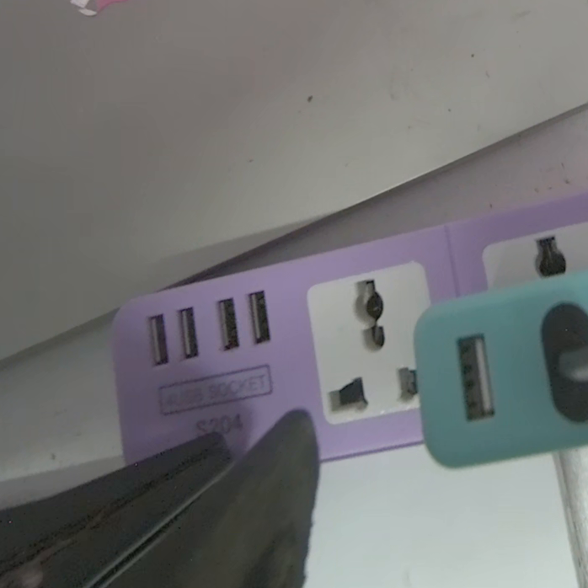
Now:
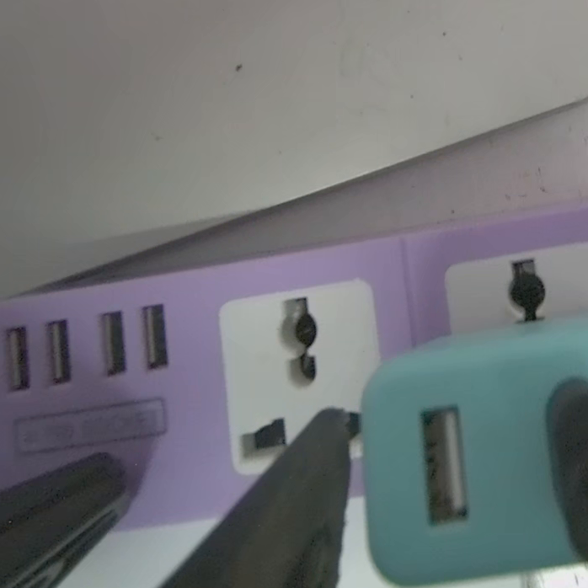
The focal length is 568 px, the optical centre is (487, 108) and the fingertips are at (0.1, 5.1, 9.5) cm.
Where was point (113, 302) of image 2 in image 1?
[226, 291]
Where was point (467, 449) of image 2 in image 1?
[491, 366]
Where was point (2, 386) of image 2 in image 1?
[148, 362]
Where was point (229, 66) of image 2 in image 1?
[301, 98]
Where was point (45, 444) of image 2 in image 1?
[182, 405]
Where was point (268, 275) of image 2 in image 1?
[342, 263]
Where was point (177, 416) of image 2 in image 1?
[279, 379]
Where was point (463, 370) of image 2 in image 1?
[485, 308]
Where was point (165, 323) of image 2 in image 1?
[266, 305]
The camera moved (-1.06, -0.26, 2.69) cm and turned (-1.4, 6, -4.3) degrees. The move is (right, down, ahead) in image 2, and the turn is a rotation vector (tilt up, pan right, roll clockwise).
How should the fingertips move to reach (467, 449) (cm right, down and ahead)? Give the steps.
Match in image 1: (491, 366)
Lens distortion: small
Corrected for the turn = (491, 366) rotated by (1.4, -6, 4.3) degrees = (413, 348)
Shift in y = 348 - 449 = -101 px
Pixels from centre = 348 - 108 = 240 px
Depth = (focal length * move down - pixels from centre * move ahead) / shift = (568 * (-0.26) - 240 * 2.69) / (-101) = (-147.68 - 645.6) / (-101) = -793.28 / (-101) = 7.9 cm
Right of the camera ~ -0.3 cm
Down from the camera ~ 4.4 cm
Offset = (right, down, depth) - fingertips = (-0.3, 4.4, 7.9) - (0.1, 5.1, 9.5) = (-0.4, -0.7, -1.6) cm
Between the fingers? maybe
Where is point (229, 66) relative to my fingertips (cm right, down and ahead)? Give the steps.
Match in image 1: (301, 98)
Lens distortion: small
Corrected for the turn = (301, 98) rotated by (1.4, -6, 4.3) degrees = (234, 67)
Shift in x = 234 - 229 = 5 px, too small to triangulate
Depth by eye ~ 15.2 cm
Right of the camera = (x - centre x) * depth / focal length = (229 - 487) * 15.2 / 568 = -6.9 cm
Down from the camera = (y - centre y) * depth / focal length = (66 - 108) * 15.2 / 568 = -1.1 cm
Offset = (right, down, depth) - fingertips = (-6.9, -1.1, 15.2) - (0.1, 5.1, 9.5) = (-7.0, -6.2, 5.7) cm
Between the fingers? no
